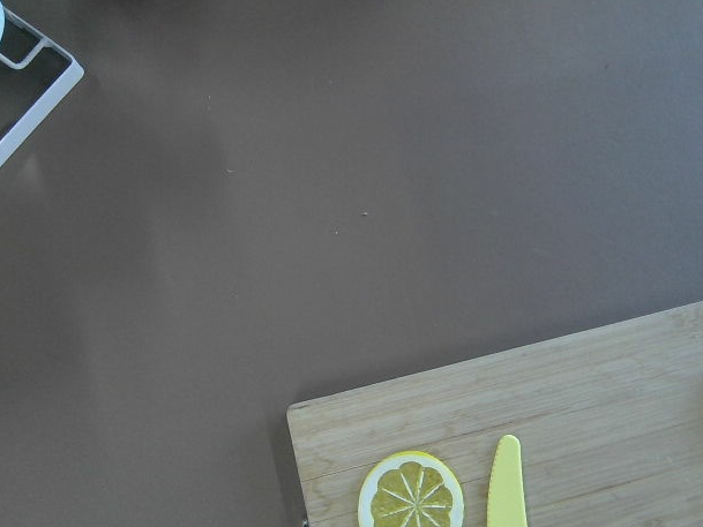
How far away from the viewer does the spot at column 307, row 261 sit?
33.5 centimeters
What is the distance between the spot at column 206, row 45 and the spot at column 483, row 421, measured point to point?
29.7 centimeters
Tell me the distance between the camera and the spot at column 206, row 45.
35.9 centimeters
Straight-line distance, the spot at column 307, row 261 to the spot at column 636, row 110?
24.6 centimeters
Need depth of the spot at column 5, row 69 from the camera.
34.2 centimeters
